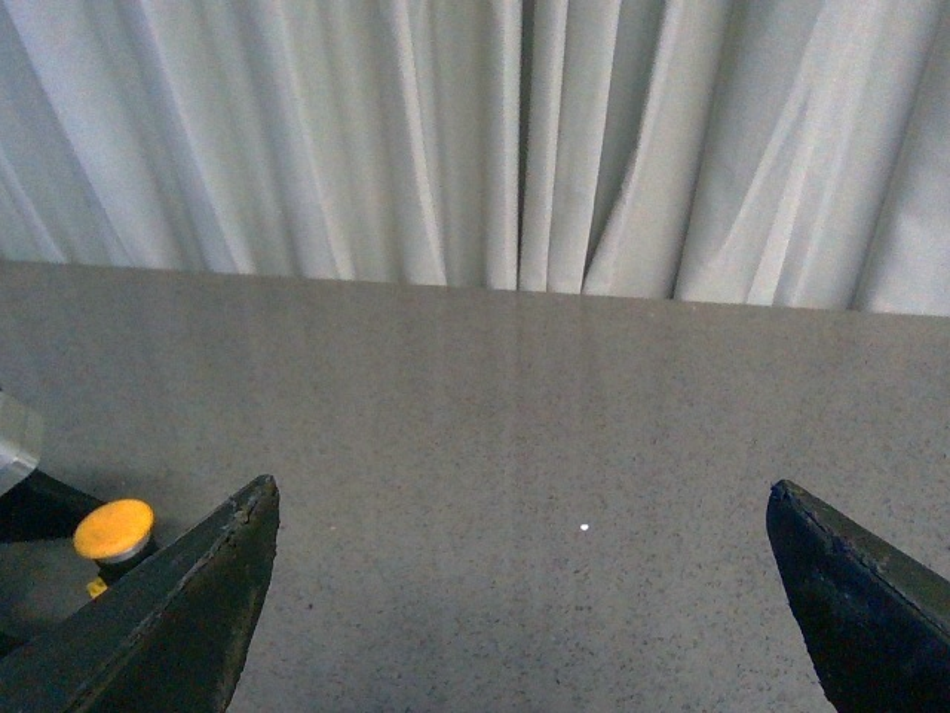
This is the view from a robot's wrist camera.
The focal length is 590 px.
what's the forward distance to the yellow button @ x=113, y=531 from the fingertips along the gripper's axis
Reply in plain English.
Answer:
The axial distance from the jaws to the yellow button @ x=113, y=531 is 14.8 cm.
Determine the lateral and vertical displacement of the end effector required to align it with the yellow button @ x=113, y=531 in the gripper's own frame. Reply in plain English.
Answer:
Aligning the claw with the yellow button @ x=113, y=531 in the gripper's frame takes 20.0 cm to the left and 16.3 cm down.
